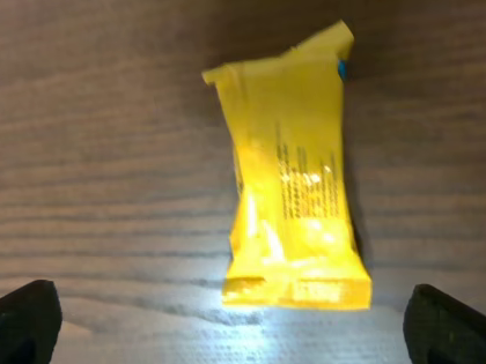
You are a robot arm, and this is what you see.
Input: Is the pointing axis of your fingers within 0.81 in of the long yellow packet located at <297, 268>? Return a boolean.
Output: false
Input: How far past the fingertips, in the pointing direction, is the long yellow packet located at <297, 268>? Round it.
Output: 2 in
